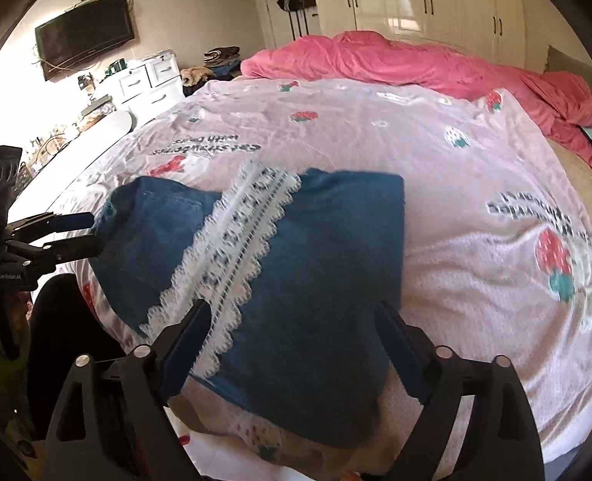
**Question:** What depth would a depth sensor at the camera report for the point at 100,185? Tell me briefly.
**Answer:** Maybe 37 cm.

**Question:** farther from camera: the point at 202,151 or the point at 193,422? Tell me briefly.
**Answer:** The point at 202,151.

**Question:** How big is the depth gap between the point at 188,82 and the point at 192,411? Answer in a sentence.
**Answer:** It's 116 cm farther away.

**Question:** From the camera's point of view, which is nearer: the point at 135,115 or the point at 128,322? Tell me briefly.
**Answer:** the point at 128,322

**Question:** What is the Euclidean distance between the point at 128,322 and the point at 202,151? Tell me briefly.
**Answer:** Somewhere around 32 cm.

